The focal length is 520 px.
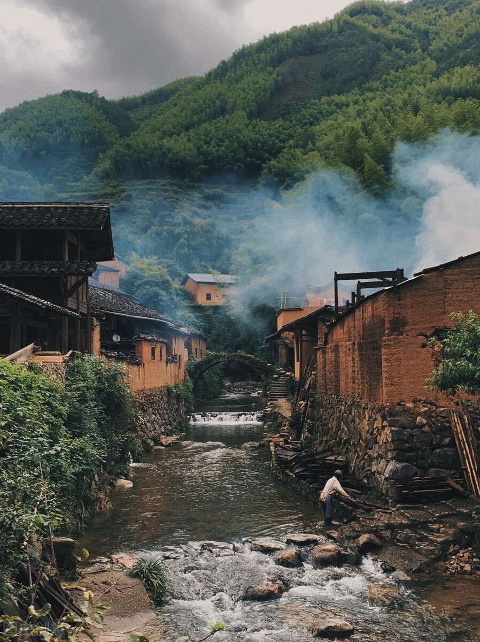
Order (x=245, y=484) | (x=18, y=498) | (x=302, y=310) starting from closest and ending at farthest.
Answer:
(x=18, y=498), (x=245, y=484), (x=302, y=310)

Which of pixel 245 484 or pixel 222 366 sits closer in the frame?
pixel 245 484

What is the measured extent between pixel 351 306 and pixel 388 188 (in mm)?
33280

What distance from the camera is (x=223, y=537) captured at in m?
12.1

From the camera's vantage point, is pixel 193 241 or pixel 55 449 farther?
pixel 193 241

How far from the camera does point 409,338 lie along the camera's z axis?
39.4 feet

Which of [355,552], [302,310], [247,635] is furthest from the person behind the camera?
[302,310]

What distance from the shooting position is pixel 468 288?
11758 millimetres

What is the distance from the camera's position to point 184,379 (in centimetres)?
3709

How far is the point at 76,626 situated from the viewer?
16.6 ft

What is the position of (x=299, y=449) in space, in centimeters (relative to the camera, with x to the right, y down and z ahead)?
(216, 467, 1897)

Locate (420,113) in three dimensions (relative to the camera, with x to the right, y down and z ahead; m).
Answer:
(17.42, -19.94, 50.00)

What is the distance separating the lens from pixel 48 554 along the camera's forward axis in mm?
8344

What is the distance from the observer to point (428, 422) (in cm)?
1173

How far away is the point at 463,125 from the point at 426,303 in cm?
3822

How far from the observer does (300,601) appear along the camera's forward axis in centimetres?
897

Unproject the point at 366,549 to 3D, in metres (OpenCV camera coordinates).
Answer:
(2.57, 4.65, 10.57)

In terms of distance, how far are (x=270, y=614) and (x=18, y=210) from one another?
48.5 feet

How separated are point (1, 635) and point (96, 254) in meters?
19.0

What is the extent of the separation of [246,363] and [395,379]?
1268 inches

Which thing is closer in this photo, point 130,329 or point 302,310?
point 130,329

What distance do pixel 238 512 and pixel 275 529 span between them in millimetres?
1658

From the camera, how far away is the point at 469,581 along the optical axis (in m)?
9.11
